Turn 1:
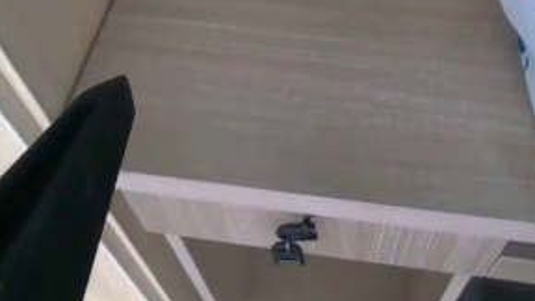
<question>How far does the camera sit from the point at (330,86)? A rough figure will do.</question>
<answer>43 cm</answer>
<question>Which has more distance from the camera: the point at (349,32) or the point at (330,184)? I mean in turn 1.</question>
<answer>The point at (349,32)</answer>
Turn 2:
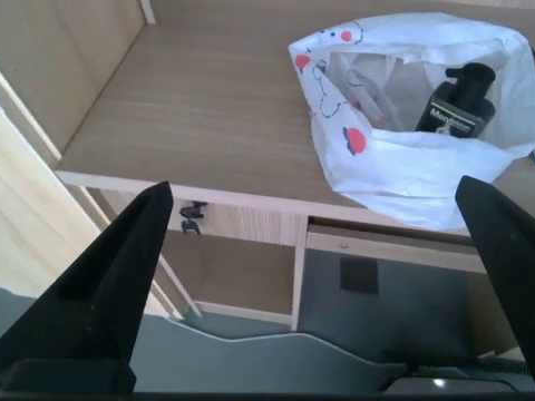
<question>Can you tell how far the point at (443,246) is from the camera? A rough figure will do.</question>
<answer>51 cm</answer>
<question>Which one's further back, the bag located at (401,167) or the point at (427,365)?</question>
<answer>The point at (427,365)</answer>
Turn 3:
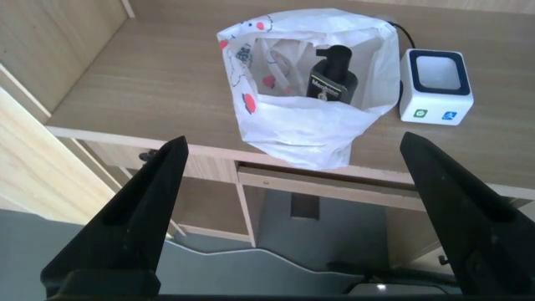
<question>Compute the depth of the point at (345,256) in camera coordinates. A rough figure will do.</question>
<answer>103 cm</answer>
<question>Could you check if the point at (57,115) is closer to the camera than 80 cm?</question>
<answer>Yep</answer>
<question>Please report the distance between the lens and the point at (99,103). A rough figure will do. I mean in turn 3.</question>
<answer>48 cm</answer>
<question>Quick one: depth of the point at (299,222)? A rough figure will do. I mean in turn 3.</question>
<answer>110 cm</answer>
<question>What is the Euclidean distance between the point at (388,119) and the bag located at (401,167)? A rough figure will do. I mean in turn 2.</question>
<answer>16 cm</answer>
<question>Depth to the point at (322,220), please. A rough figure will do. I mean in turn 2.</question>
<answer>52 cm</answer>
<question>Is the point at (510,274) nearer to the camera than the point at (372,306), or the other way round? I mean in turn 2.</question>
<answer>The point at (510,274)</answer>
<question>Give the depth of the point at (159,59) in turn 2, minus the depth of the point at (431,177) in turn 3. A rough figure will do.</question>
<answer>48 cm</answer>
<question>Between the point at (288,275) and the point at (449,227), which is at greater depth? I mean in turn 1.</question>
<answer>The point at (288,275)</answer>
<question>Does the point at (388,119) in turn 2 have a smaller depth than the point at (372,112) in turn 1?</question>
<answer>Nope</answer>
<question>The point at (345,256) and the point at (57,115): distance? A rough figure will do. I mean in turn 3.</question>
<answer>97 cm</answer>
